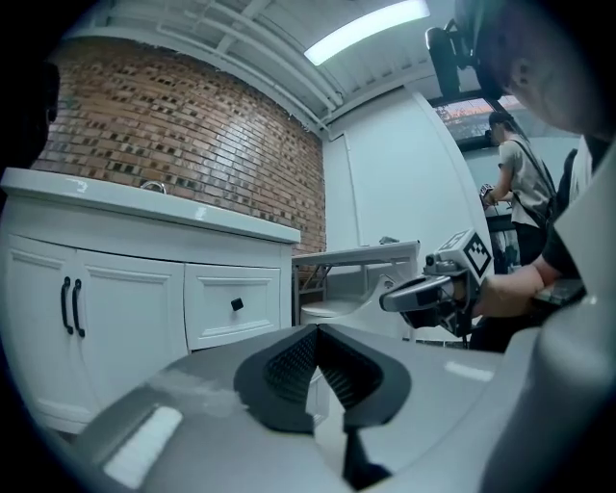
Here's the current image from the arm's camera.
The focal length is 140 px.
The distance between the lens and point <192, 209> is 0.286 metres.
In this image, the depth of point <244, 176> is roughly 0.867 metres.
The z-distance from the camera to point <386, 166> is 1.060 metres.
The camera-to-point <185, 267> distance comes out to 0.294 metres.
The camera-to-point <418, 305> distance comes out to 0.167 metres.
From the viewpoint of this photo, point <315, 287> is 1.140 metres away.
